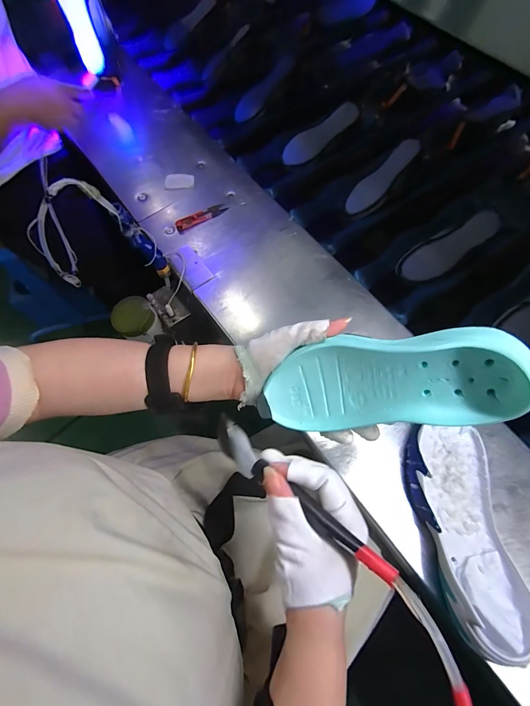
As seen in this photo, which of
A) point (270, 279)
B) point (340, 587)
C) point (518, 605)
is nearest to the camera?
point (340, 587)

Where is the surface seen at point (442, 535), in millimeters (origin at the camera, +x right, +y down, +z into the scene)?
(211, 218, 389)

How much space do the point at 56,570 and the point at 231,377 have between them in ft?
0.603

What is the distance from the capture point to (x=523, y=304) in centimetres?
55.5

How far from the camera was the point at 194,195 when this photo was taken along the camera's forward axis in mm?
622

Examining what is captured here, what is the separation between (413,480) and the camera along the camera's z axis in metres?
0.414

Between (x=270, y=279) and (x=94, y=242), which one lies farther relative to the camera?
(x=94, y=242)

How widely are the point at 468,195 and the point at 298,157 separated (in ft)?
1.196

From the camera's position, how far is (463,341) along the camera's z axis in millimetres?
227

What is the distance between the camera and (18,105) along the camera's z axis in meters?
0.598

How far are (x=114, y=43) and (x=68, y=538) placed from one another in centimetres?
95.9

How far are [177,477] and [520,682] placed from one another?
16.96 inches

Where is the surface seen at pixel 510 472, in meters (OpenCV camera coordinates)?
(0.326, 0.159, 0.434)

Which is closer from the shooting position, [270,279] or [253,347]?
[253,347]

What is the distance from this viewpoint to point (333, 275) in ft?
1.825

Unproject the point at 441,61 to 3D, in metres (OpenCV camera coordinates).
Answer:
(0.485, -0.801, 0.899)

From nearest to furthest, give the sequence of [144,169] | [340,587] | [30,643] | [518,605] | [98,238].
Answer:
[30,643], [340,587], [518,605], [144,169], [98,238]

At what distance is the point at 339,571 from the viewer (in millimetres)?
224

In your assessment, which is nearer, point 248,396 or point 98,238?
point 248,396

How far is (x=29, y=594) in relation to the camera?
6.26 inches

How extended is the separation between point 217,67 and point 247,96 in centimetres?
17.0

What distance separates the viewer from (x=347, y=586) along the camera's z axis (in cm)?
22.4

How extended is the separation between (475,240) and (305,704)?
0.665 m
